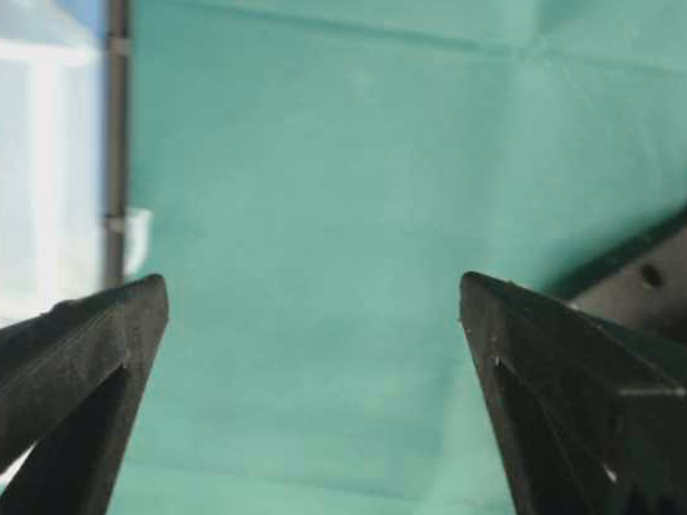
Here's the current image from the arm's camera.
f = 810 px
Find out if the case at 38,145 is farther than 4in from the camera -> yep
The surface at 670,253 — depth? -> 14.2in
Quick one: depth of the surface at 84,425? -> 5.0in
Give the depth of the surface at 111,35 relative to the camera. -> 9.9in
